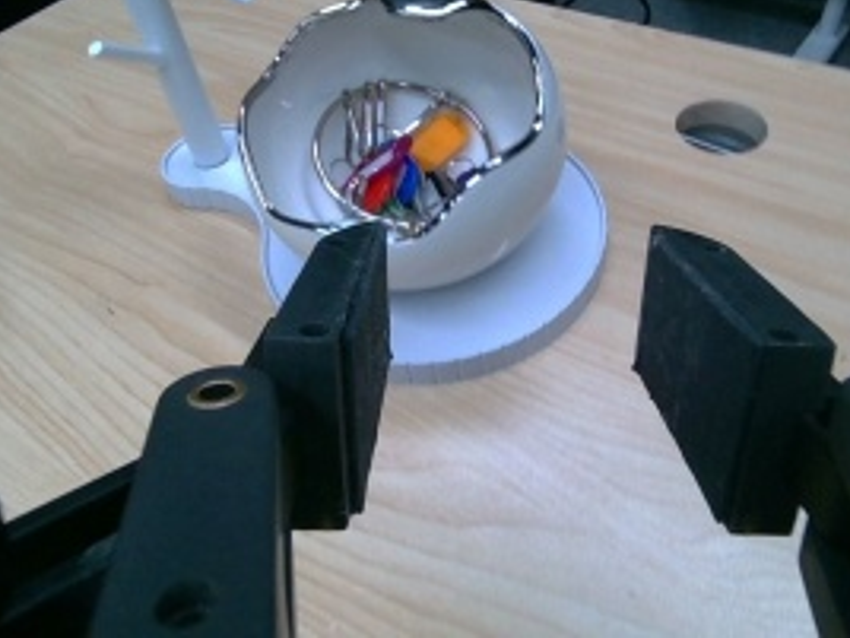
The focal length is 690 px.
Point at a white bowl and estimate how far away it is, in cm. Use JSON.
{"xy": [417, 42], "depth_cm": 33.3}
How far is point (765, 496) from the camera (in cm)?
7.9
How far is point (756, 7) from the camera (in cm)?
166.7
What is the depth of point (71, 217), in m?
0.39
